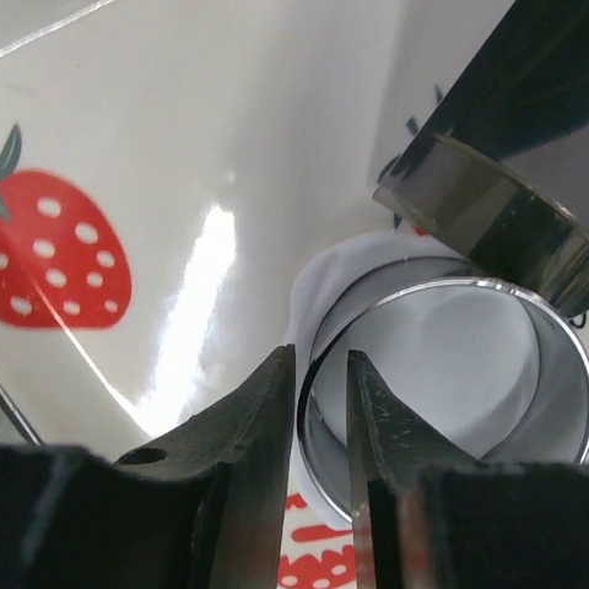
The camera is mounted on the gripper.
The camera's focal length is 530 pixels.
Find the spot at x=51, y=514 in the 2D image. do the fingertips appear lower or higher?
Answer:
higher
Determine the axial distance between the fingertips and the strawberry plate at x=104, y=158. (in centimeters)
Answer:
4.4
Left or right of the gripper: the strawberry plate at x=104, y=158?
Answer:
left
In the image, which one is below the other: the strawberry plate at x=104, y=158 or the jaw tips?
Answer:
the jaw tips
